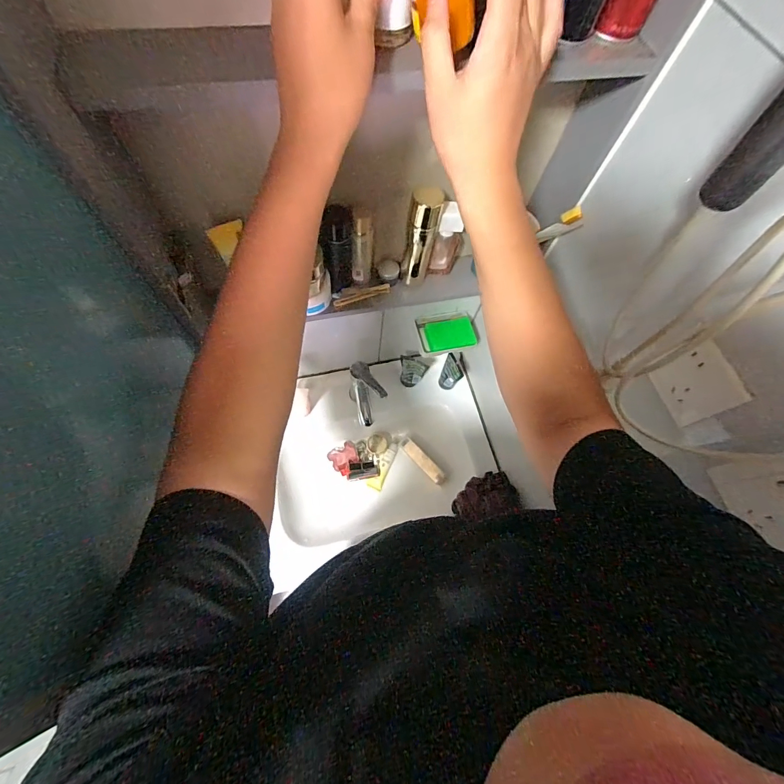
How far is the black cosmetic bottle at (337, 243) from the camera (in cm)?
55.3
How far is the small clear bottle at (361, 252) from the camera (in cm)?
56.6
